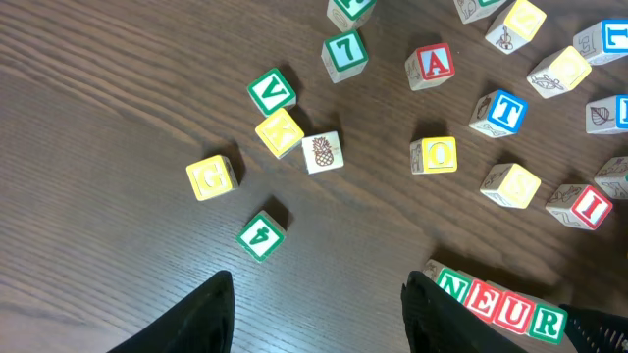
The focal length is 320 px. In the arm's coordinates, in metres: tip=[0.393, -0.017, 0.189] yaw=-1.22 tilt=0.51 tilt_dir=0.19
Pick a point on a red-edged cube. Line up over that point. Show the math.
Red-edged cube: at (430, 69)
Going straight down, the gripper lands at: (295, 223)
Offset right in the image ~ 0.112 m
Offset up in the image ~ 0.135 m
Image right, in the arm's axes = (cos(yaw), sin(yaw)) = (cos(-1.22), sin(-1.22)) = (0.344, -0.939)
Image up, in the arm's axes = (-sin(yaw), cos(yaw)) = (0.939, 0.344)
Move = offset right * image right + offset up * image up = 0.112 * (0.344, -0.939) + 0.135 * (0.939, 0.344) = (0.165, -0.059) m
New position = tip + move = (0.393, -0.017) + (0.165, -0.059) = (0.558, -0.076) m
Length of the move = sqrt(0.165**2 + (-0.059)**2) = 0.175 m
Lined up already (within 0.02 m)? 0.175 >= 0.02, so no
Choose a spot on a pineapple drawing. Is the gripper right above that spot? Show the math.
Pineapple drawing: at (321, 145)
Going straight down, the gripper lands at: (295, 223)
Offset right in the image ~ 0.019 m
Offset up in the image ~ 0.067 m
Image right, in the arm's axes = (cos(yaw), sin(yaw)) = (cos(-1.22), sin(-1.22)) = (0.344, -0.939)
Image up, in the arm's axes = (-sin(yaw), cos(yaw)) = (0.939, 0.344)
Move = offset right * image right + offset up * image up = 0.019 * (0.344, -0.939) + 0.067 * (0.939, 0.344) = (0.069, 0.005) m
New position = tip + move = (0.393, -0.017) + (0.069, 0.005) = (0.462, -0.012) m
Length of the move = sqrt(0.069**2 + 0.005**2) = 0.069 m
Lined up (within 0.02 m)? 0.069 >= 0.02, so no
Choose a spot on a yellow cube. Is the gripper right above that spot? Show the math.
Yellow cube: at (280, 132)
Going straight down, the gripper lands at: (295, 223)
Offset right in the image ~ -0.015 m
Offset up in the image ~ 0.078 m
Image right, in the arm's axes = (cos(yaw), sin(yaw)) = (cos(-1.22), sin(-1.22)) = (0.344, -0.939)
Image up, in the arm's axes = (-sin(yaw), cos(yaw)) = (0.939, 0.344)
Move = offset right * image right + offset up * image up = -0.015 * (0.344, -0.939) + 0.078 * (0.939, 0.344) = (0.068, 0.041) m
New position = tip + move = (0.393, -0.017) + (0.068, 0.041) = (0.461, 0.024) m
Length of the move = sqrt(0.068**2 + 0.041**2) = 0.079 m
Lined up (within 0.02 m)? 0.079 >= 0.02, so no
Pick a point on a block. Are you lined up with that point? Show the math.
Block: at (561, 72)
Going straight down, the gripper lands at: (295, 223)
Offset right in the image ~ 0.232 m
Offset up in the image ~ 0.136 m
Image right, in the arm's axes = (cos(yaw), sin(yaw)) = (cos(-1.22), sin(-1.22)) = (0.344, -0.939)
Image up, in the arm's axes = (-sin(yaw), cos(yaw)) = (0.939, 0.344)
Move = offset right * image right + offset up * image up = 0.232 * (0.344, -0.939) + 0.136 * (0.939, 0.344) = (0.208, -0.171) m
New position = tip + move = (0.393, -0.017) + (0.208, -0.171) = (0.601, -0.188) m
Length of the move = sqrt(0.208**2 + (-0.171)**2) = 0.269 m
Lined up (within 0.02 m)? 0.269 >= 0.02, so no
